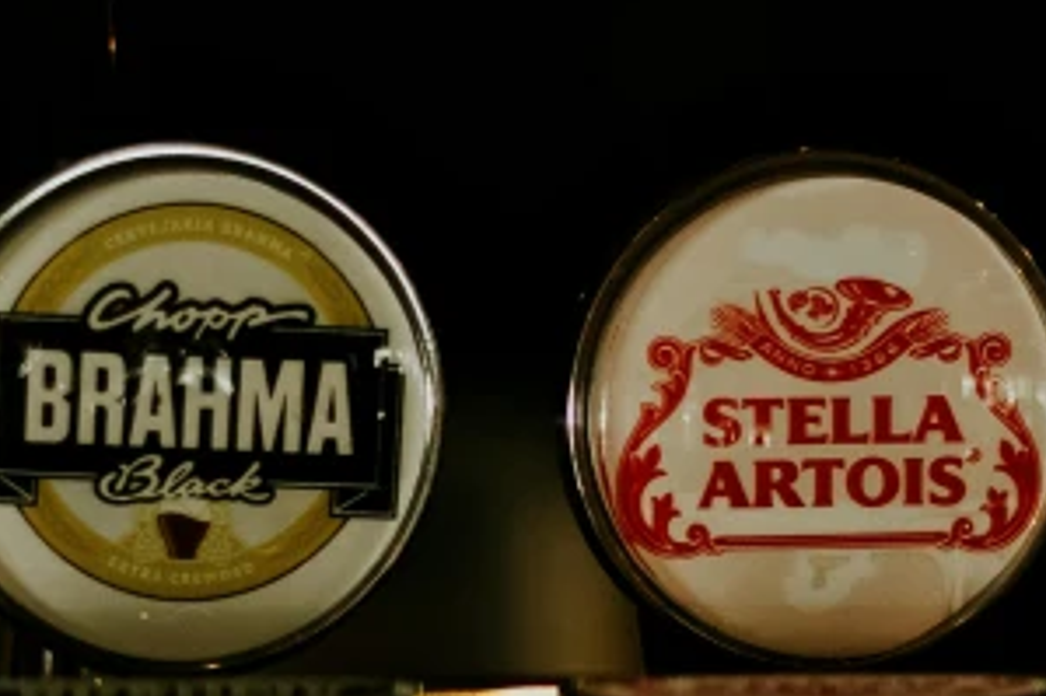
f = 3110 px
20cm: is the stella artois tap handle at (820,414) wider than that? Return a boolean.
False
